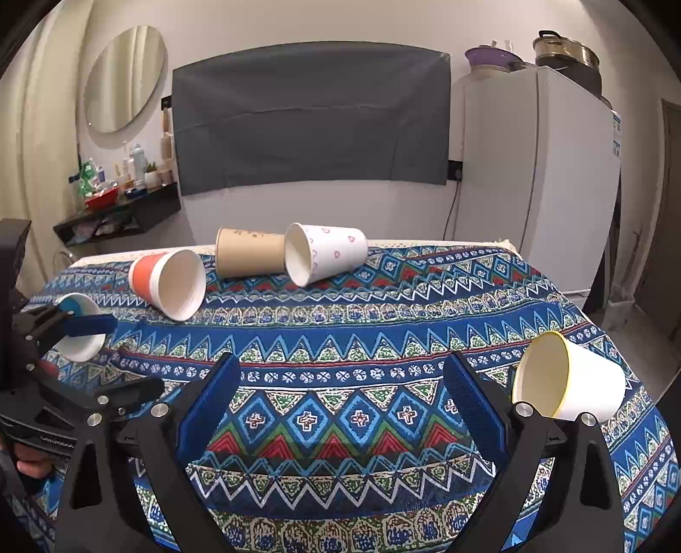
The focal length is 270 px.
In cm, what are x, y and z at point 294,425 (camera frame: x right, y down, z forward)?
(-3.1, 10.2, 16.0)

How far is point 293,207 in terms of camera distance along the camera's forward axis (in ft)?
3.412

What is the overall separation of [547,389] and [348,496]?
0.514ft

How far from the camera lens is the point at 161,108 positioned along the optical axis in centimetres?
76.1

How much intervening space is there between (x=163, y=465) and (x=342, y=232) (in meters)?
0.302

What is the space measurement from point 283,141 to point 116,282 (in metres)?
0.793

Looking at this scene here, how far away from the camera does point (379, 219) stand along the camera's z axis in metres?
1.084

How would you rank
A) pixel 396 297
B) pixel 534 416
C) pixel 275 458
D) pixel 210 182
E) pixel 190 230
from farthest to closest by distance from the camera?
pixel 190 230 → pixel 210 182 → pixel 396 297 → pixel 275 458 → pixel 534 416

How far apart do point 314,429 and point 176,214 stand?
1175 mm

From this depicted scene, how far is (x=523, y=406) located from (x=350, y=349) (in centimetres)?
17.5

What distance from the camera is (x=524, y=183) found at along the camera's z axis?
1.966 ft

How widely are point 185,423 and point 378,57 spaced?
112.9 centimetres

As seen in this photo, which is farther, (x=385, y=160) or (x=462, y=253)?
(x=385, y=160)

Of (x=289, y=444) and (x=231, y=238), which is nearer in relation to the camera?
(x=289, y=444)

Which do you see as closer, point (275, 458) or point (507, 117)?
point (275, 458)

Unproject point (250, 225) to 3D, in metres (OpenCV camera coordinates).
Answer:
(-0.381, -0.216, 1.068)

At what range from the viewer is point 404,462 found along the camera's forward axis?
0.438 ft

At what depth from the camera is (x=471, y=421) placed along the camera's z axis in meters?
0.077

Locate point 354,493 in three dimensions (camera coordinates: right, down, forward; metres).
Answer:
(0.009, 0.126, 0.116)

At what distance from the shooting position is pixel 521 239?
2.135 ft

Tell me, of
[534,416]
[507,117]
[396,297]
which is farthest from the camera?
[507,117]

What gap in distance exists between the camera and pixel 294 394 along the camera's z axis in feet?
0.607

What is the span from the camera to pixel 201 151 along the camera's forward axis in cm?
88.2
